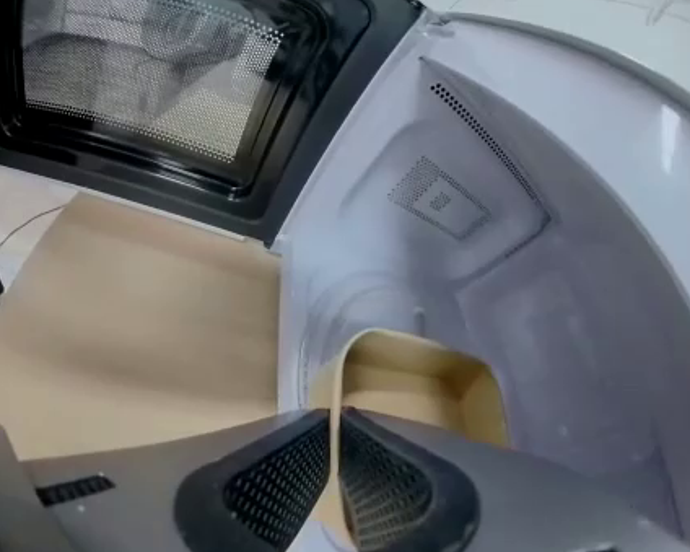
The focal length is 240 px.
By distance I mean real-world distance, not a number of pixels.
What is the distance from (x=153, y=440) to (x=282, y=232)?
0.200 meters

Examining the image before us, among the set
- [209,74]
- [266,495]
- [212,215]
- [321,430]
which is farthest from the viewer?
[212,215]

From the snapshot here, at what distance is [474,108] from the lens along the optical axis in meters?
0.142

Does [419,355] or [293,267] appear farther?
[293,267]

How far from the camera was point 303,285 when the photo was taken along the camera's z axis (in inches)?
7.94

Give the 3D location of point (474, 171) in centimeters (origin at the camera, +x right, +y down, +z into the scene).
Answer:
(12.4, -10.0, 21.1)

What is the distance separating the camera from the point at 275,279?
240mm

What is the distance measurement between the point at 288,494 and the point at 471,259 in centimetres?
31.5

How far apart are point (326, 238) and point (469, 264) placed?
0.199 metres

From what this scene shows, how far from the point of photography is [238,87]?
5.40 inches

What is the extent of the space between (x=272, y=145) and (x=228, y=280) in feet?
0.400

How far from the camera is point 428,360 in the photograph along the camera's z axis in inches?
6.34

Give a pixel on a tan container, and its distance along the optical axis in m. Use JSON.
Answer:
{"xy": [420, 378], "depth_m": 0.171}

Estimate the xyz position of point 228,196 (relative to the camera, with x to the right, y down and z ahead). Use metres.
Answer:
(-0.102, -0.071, 0.199)

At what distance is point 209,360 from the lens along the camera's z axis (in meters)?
0.166

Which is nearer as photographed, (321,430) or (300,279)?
(321,430)

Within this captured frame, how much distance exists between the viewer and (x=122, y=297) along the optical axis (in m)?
0.150

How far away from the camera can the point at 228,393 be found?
0.162 metres

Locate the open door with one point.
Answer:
(166,51)
